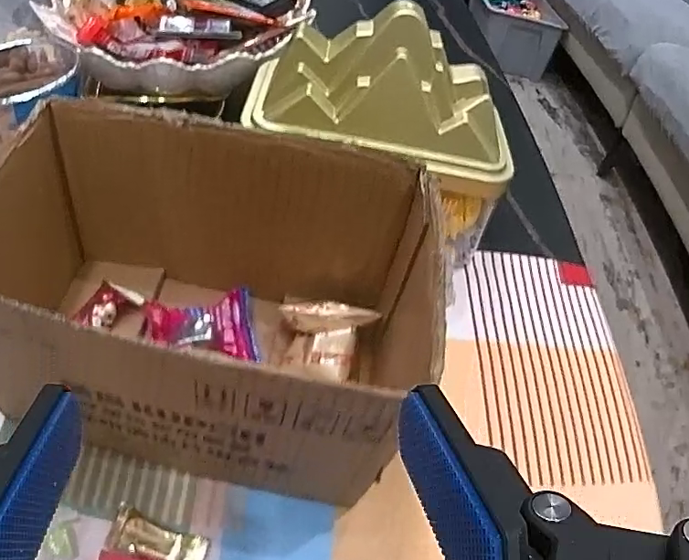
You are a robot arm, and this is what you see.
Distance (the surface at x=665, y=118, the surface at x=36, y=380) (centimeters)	119
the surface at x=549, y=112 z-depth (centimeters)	153
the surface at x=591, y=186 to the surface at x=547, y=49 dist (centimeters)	53
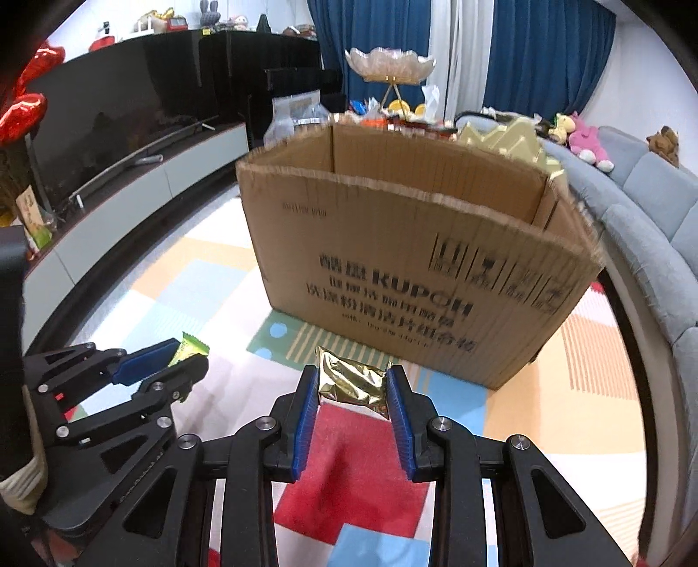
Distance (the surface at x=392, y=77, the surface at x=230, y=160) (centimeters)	131
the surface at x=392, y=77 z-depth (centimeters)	40
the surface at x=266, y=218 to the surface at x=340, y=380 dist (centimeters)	12
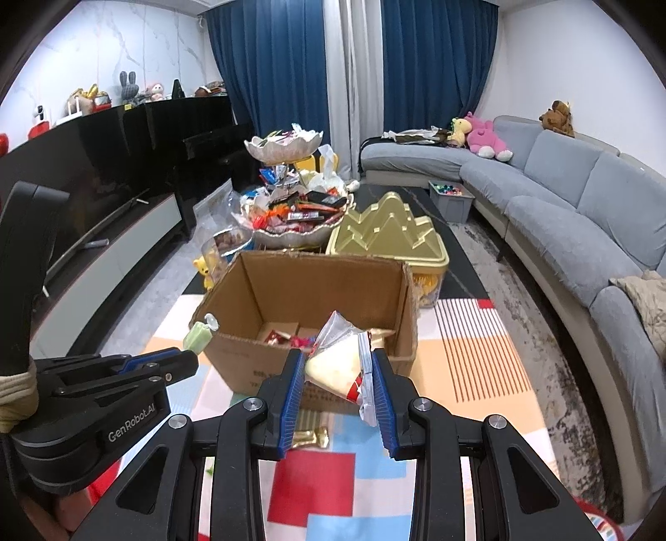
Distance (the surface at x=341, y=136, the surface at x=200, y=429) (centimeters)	265
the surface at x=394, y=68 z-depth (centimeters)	179
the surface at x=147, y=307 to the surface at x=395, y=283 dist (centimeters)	134
